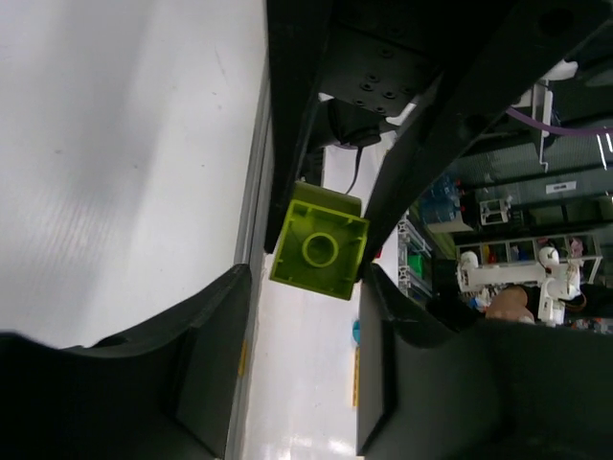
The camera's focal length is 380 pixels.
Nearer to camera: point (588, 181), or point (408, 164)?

point (408, 164)

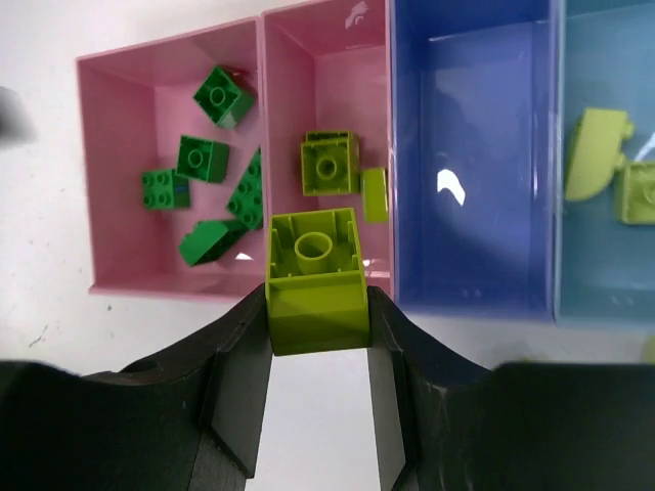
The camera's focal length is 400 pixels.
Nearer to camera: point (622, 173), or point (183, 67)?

point (622, 173)

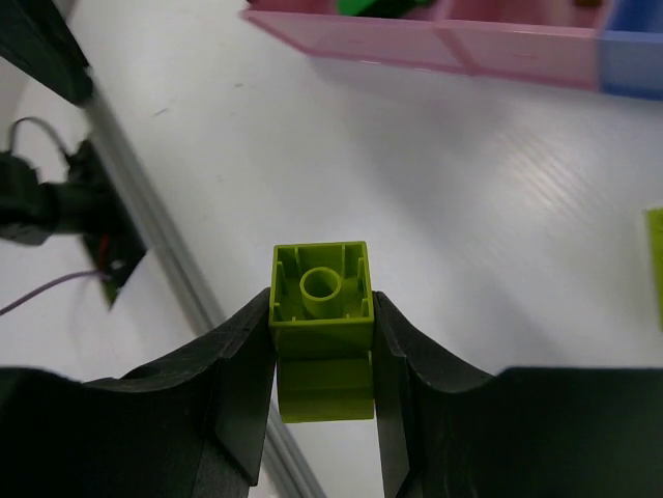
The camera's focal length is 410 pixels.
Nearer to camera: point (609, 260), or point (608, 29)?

point (608, 29)

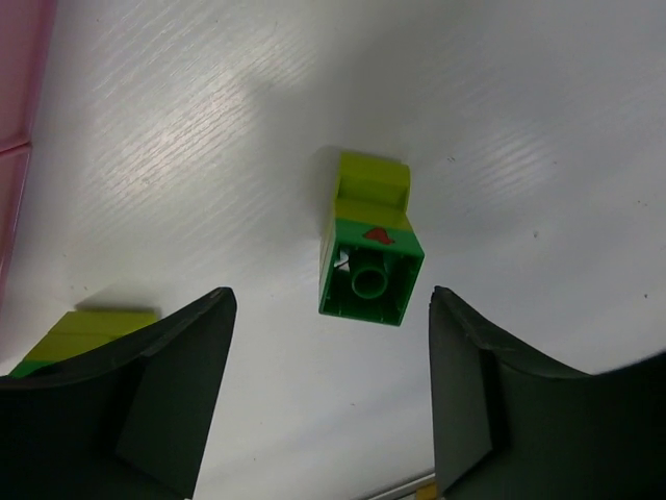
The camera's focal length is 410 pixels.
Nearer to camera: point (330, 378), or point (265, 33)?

point (265, 33)

